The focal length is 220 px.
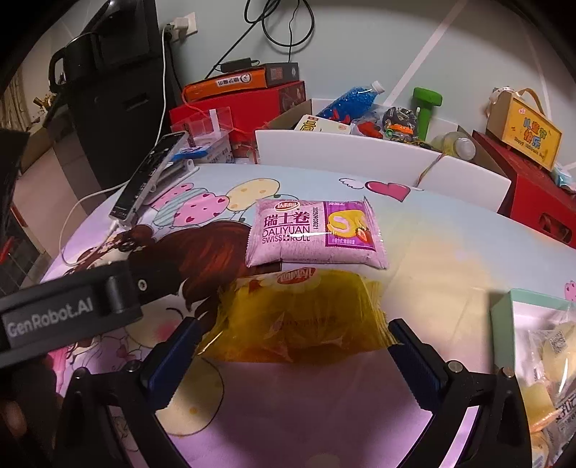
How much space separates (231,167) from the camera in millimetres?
306

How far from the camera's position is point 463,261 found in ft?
0.524

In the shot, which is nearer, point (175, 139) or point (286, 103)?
point (175, 139)

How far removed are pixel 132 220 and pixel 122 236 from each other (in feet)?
0.082

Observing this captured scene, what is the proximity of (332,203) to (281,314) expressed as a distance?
0.099 meters

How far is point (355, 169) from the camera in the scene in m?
0.288

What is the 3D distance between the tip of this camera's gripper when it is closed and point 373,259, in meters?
0.074

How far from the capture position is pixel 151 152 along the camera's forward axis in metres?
0.281

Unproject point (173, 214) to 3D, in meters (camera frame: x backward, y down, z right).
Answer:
(-0.234, -0.047, -0.140)

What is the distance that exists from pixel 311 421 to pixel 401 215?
0.196 m

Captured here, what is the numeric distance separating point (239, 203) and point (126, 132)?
41.9cm

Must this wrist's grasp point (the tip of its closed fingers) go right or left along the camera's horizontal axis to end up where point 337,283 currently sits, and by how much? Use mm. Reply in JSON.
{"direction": "right", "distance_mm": 21}

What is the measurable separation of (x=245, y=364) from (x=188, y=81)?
82.9cm

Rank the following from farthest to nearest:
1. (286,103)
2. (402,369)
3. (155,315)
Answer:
(286,103) > (155,315) > (402,369)

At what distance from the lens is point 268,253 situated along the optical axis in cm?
15.8

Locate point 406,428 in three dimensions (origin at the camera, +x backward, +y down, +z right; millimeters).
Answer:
(-87, 103, 68)

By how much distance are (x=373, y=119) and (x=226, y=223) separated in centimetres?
42.5

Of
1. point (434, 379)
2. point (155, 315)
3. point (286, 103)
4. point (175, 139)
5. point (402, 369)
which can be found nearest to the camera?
point (434, 379)

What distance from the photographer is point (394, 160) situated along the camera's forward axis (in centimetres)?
25.9

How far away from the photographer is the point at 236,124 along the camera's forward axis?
41.5cm

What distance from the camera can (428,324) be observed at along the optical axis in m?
0.130

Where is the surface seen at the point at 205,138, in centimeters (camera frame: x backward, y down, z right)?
(-40.9, -25.3, -18.9)

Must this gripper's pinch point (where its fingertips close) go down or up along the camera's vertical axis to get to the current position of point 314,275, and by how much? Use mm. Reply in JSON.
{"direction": "up", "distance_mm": 26}

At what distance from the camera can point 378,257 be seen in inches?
6.29

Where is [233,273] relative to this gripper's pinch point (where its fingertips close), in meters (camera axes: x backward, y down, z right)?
(-0.042, -0.022, -0.047)

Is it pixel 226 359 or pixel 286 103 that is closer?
pixel 226 359

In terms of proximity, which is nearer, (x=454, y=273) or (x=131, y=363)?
(x=131, y=363)
